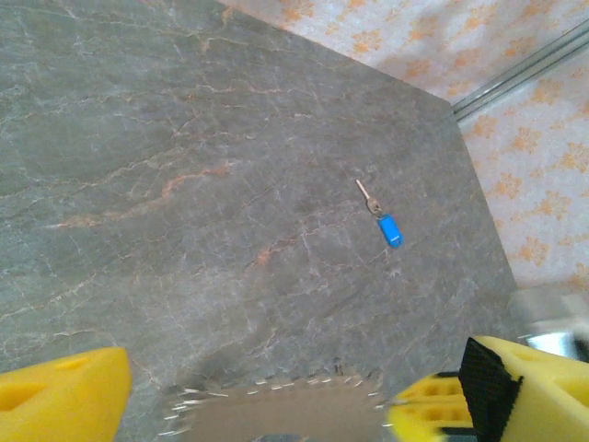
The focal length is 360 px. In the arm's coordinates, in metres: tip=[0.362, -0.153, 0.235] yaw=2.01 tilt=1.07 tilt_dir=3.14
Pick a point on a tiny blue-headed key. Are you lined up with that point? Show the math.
Tiny blue-headed key: at (391, 232)
Going straight down, the gripper lands at: (106, 383)
Offset right in the picture ~ 0.319 m
Offset up in the picture ~ 0.196 m
Picture right, in the arm's axes = (cos(yaw), sin(yaw)) = (cos(2.01), sin(2.01)) = (-0.425, 0.905)
Picture up, in the arm's axes = (-sin(yaw), cos(yaw)) = (-0.905, -0.425)
Move = offset right * picture right + offset up * picture up = 0.319 * (-0.425, 0.905) + 0.196 * (-0.905, -0.425) = (-0.313, 0.205) m
New position = tip + move = (0.362, -0.153) + (-0.313, 0.205) = (0.049, 0.052) m
Distance to move = sqrt((-0.313)**2 + 0.205**2) = 0.374 m
Lined up (within 0.02 m)? 0.374 >= 0.02, so no
